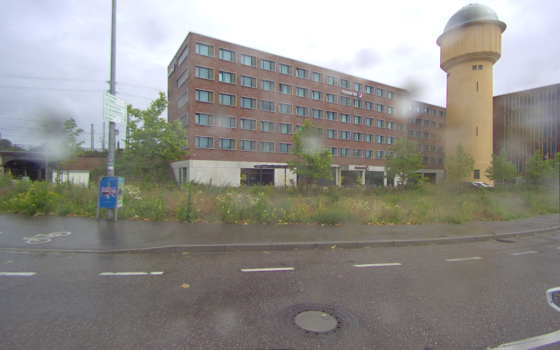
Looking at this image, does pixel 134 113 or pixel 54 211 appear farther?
pixel 134 113

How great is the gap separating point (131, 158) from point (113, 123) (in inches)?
1650

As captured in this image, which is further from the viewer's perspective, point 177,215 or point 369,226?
point 369,226

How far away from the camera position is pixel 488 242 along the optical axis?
7.19 m

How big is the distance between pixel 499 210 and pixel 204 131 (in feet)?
110

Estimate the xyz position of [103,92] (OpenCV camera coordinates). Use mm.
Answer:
(-4995, -2275, 8052)

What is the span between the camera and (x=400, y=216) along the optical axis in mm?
10086

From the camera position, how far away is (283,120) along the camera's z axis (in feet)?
150

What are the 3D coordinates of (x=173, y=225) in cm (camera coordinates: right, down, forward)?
(-328, 139, 865)

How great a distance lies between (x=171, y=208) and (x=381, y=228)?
691 cm

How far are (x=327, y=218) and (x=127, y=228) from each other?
20.1 ft

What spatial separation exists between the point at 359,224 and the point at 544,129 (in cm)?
7425

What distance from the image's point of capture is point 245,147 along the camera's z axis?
42.0m

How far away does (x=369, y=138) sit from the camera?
5656 cm

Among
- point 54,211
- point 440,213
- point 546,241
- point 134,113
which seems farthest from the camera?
point 134,113

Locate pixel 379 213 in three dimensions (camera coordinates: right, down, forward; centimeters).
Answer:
(338, 121, 998)

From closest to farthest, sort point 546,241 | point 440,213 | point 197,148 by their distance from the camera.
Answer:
point 546,241
point 440,213
point 197,148

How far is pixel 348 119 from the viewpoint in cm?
5327

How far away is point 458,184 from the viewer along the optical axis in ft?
98.0

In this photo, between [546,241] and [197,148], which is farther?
[197,148]

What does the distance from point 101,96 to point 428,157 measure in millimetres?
79041

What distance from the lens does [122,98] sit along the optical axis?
878 centimetres

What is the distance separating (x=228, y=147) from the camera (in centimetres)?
4055
